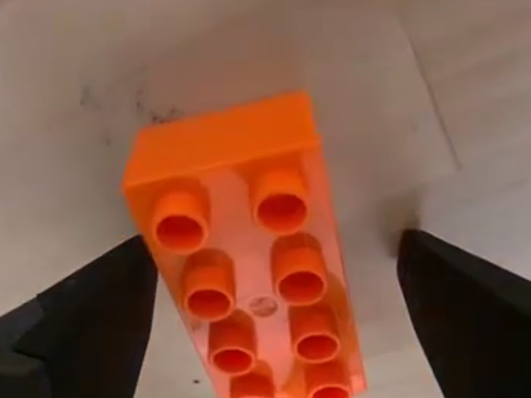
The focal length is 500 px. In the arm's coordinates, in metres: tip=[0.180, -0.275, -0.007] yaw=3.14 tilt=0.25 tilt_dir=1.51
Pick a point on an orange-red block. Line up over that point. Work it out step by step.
Orange-red block: pixel (226, 186)
Going straight down, the gripper lands at: (274, 255)
Error right in the picture ≈ -0.010 m
Error up in the picture ≈ 0.030 m
Picture right, in the arm's axes = (cos(yaw), sin(yaw)) = (cos(3.14), sin(3.14)) = (-1.000, 0.002)
Picture up, in the arm's axes = (-sin(yaw), cos(yaw)) = (-0.002, -1.000)
Move = error right · picture right + error up · picture up = -0.010 · (-1.000, 0.002) + 0.030 · (-0.002, -1.000) = (0.010, -0.030) m
Target = tip + move = (0.180, -0.275) + (0.010, -0.030) = (0.190, -0.305) m
Distance to move = √(0.010² + (-0.030)²) = 0.032 m
Lined up to begin with (within 0.02 m)? 0.032 ≥ 0.02, so no
